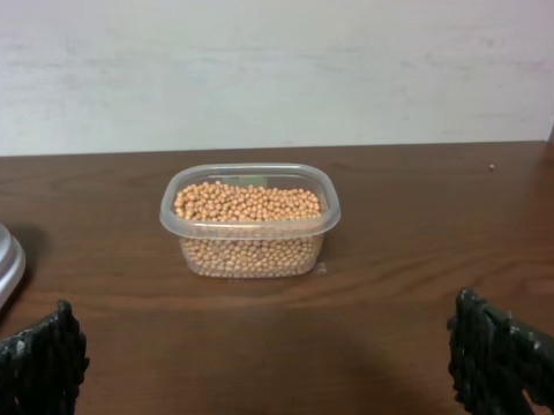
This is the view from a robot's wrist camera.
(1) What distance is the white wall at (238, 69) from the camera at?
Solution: 54.7 cm
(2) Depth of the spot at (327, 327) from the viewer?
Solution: 30.6 cm
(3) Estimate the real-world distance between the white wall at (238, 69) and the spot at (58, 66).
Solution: 25.8 cm
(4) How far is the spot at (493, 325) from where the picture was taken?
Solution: 8.0 cm
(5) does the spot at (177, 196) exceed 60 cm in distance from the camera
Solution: no
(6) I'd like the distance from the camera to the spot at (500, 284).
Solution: 35.5 cm
